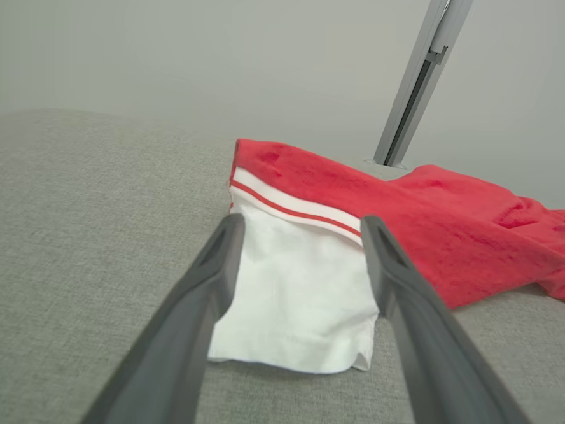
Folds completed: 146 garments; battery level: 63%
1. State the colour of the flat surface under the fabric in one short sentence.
The surface is grey.
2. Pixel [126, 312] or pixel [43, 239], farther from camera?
pixel [43, 239]
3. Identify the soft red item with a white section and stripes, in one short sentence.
It is a piece of fabric that looks like a garment.
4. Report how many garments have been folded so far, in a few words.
146 garments
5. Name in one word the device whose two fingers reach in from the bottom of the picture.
Gripper
